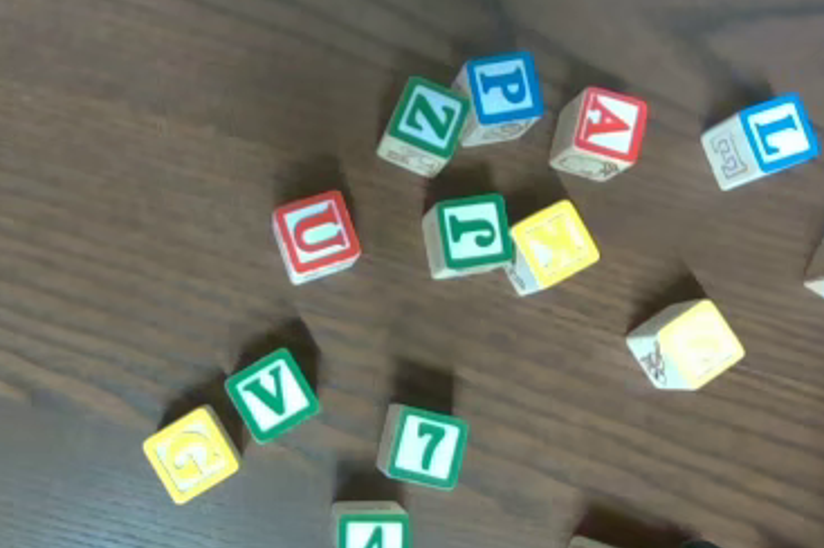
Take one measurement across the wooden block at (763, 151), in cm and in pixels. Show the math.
Physical size ≈ 3.0 cm
Edge pixels: (747, 111), (772, 174)
Size in pixels = √((772 − 747)² + (174 − 111)²) = 68 px
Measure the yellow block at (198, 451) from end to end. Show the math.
Physical size ≈ 3.2 cm
Edge pixels: (157, 475), (225, 436)
Size in pixels = √((225 − 157)² + (475 − 436)²) = 78 px
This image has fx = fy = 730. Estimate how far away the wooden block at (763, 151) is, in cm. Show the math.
Depth = focal length × physical size / size in pixels = 730 × 3.0 / 68 = 32.2 cm
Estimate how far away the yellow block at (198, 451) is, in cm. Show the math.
Depth = focal length × physical size / size in pixels = 730 × 3.2 / 78 = 29.9 cm
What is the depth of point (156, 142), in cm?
33.9
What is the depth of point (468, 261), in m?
0.311
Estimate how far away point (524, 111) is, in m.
0.316
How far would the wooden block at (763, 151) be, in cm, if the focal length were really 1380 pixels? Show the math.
Depth = focal length × physical size / size in pixels = 1380 × 3.0 / 68 = 60.9 cm
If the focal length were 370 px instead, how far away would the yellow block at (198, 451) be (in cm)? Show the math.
Depth = focal length × physical size / size in pixels = 370 × 3.2 / 78 = 15.2 cm
